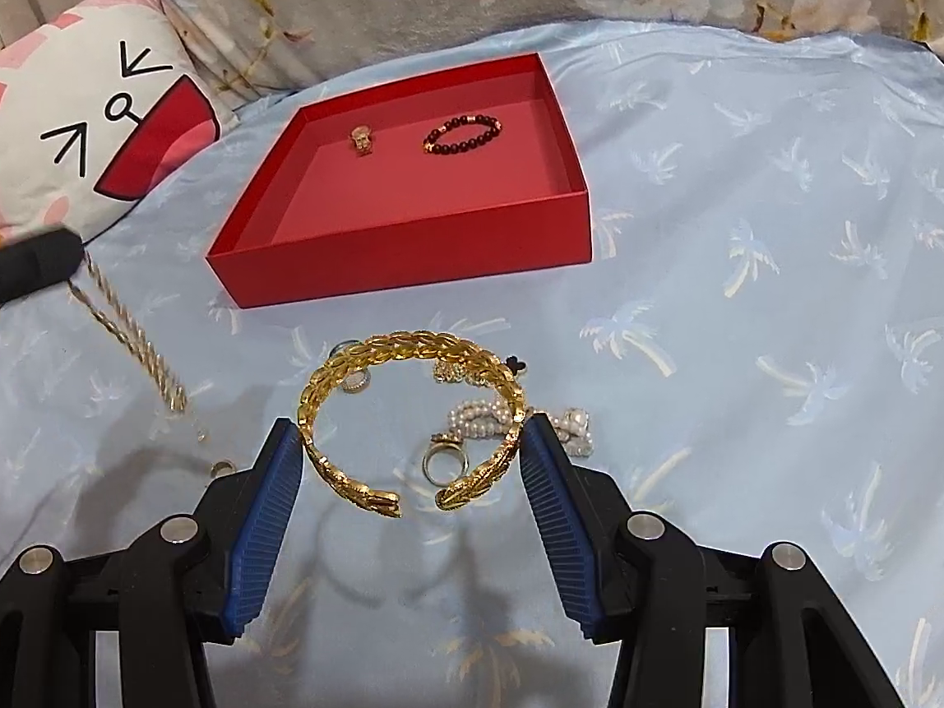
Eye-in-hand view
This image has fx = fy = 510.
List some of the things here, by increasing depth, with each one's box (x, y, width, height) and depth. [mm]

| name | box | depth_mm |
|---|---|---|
| gold ring | [297, 331, 230, 186] | 145 |
| gold ring | [422, 433, 48, 56] | 221 |
| pearl bracelet | [447, 398, 147, 59] | 229 |
| red box | [206, 54, 386, 254] | 412 |

